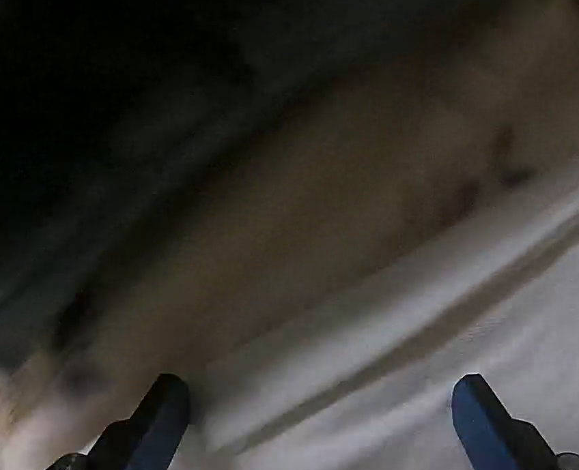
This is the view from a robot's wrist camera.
Relative to the camera, the surface at [447, 417] sits at a depth of 3.9 inches.
The distance separating the surface at [133, 461] and the surface at [447, 417] is roughly 3.2 inches.
The surface at [573, 429] lies at a distance from the surface at [526, 408] of about 0.6 inches.
The range from the camera to the surface at [505, 460] is 2.7 inches.
The distance from the camera to the surface at [149, 410] is 3.7 inches.
From the lens, the surface at [573, 429] is about 3.4 inches away.
